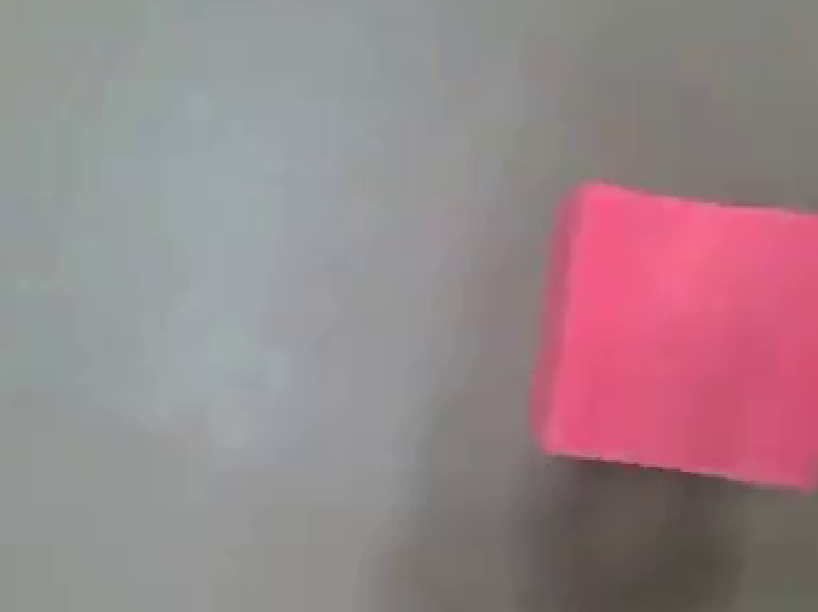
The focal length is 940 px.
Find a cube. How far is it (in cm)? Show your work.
Pixel: (698, 318)
Edges: (676, 467), (714, 204)
Size in pixels = √((714 - 676)² + (467 - 204)²) = 266 px
True size ≈ 5.6 cm
Distance from the camera = focal length × true size / size in pixels = 940 × 5.6 / 266 = 19.8 cm
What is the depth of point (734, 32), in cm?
24.9
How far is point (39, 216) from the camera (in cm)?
24.9
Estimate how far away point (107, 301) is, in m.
0.253
